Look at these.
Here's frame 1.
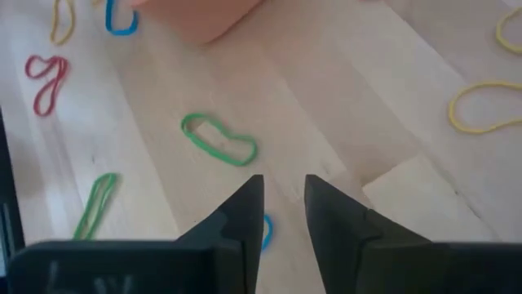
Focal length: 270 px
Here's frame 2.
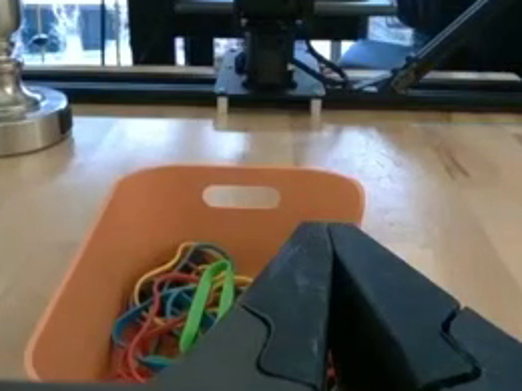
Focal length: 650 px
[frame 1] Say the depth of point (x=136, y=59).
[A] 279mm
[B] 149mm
[A] 279mm

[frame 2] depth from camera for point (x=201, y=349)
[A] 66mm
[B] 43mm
[A] 66mm

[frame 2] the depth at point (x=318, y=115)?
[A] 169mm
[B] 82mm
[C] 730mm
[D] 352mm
[C] 730mm

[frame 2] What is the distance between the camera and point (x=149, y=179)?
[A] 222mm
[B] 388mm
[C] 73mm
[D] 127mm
[B] 388mm

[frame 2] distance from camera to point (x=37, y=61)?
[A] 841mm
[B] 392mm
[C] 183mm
[A] 841mm

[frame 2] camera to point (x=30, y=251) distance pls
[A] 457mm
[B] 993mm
[A] 457mm

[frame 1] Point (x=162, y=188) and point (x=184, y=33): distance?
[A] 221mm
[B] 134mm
[B] 134mm

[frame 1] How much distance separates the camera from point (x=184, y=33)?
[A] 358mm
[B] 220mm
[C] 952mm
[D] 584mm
[B] 220mm

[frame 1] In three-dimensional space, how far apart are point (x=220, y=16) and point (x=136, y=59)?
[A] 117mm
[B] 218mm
[A] 117mm

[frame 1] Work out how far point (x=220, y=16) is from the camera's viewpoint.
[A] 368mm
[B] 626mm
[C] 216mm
[C] 216mm

